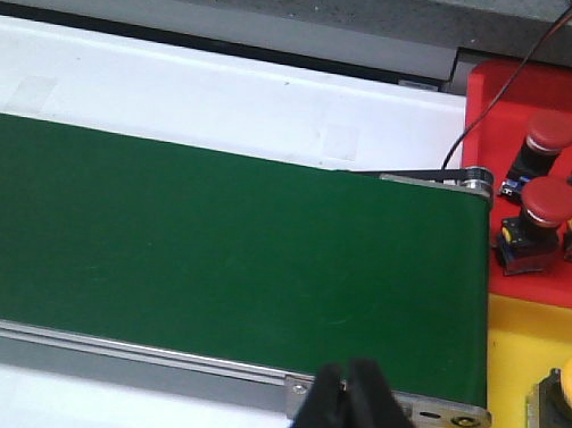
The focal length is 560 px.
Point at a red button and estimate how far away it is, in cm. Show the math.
Pixel: (552, 201)
Endpoints: (532, 180), (568, 219)
Size in pixels = √((568 − 532)² + (219 − 180)²) = 53 px
True size ≈ 3.5 cm
Distance from the camera = focal length × true size / size in pixels = 560 × 3.5 / 53 = 37.0 cm
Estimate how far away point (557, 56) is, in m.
0.478
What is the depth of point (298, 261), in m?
0.342
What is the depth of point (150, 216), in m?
0.352
